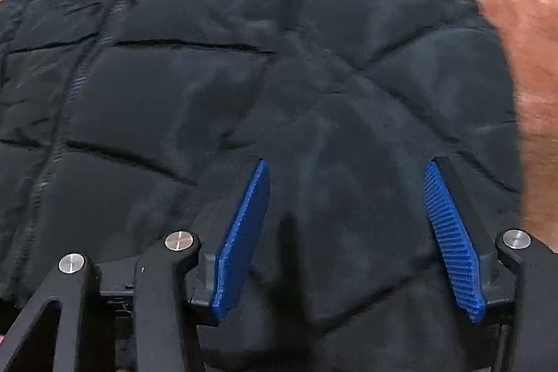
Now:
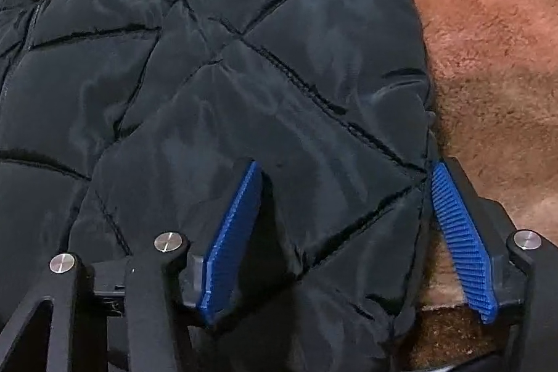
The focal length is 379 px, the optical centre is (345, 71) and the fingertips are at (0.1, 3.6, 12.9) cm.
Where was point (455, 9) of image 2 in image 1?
[531, 74]
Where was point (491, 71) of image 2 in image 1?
[553, 129]
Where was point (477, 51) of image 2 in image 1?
[544, 112]
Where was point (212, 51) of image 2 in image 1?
[333, 82]
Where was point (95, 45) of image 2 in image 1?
[196, 55]
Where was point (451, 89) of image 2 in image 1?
[523, 141]
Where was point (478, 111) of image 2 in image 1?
[543, 161]
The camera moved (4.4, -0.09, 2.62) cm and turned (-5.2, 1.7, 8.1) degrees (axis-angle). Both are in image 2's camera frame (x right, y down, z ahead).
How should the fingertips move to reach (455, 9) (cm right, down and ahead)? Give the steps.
Same point in image 1: (531, 74)
Lens distortion: too large to triangulate
Depth by eye ≈ 17.6 cm
Right of the camera ≈ 5.3 cm
Down from the camera ≈ -3.0 cm
From the fingertips = (right, down, depth) − fingertips = (5.3, -3.0, 17.6) − (0.1, 3.6, 12.9) = (5.2, -6.6, 4.7) cm
Between the fingers? no
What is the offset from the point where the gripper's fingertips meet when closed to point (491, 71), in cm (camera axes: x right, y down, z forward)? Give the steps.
Same point in image 1: (553, 129)
Lens distortion: too large to triangulate
Depth by eye ≈ 15.7 cm
Right of the camera ≈ 6.3 cm
Down from the camera ≈ 0.0 cm
From the fingertips = (right, down, depth) − fingertips = (6.3, 0.0, 15.7) − (0.1, 3.6, 12.9) = (6.2, -3.6, 2.8) cm
Between the fingers? no
